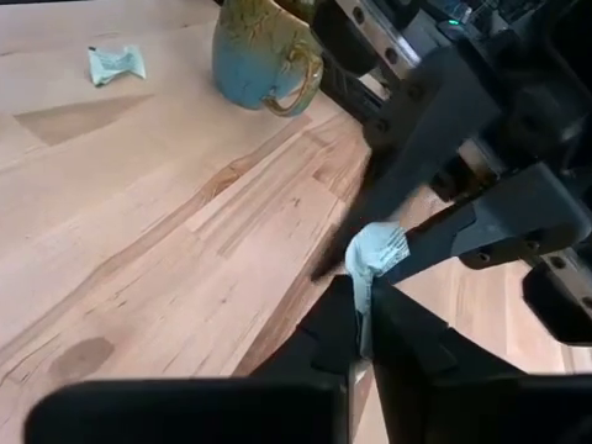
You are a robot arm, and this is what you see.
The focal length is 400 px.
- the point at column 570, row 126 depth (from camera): 12.2cm
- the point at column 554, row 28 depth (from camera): 12.2cm
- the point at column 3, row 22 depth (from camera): 32.0cm
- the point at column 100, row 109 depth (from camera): 31.4cm
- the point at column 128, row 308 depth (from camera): 22.9cm
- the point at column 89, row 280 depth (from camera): 22.9cm
